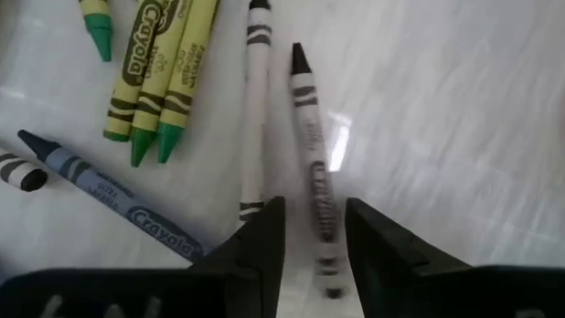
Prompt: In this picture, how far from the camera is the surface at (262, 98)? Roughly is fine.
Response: ~11 cm

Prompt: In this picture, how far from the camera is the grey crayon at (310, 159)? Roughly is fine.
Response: ~11 cm

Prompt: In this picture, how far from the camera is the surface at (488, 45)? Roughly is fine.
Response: ~12 cm

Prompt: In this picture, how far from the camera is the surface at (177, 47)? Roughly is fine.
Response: ~10 cm

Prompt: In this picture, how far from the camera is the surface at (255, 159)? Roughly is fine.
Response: ~11 cm

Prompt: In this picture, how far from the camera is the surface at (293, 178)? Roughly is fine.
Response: ~11 cm

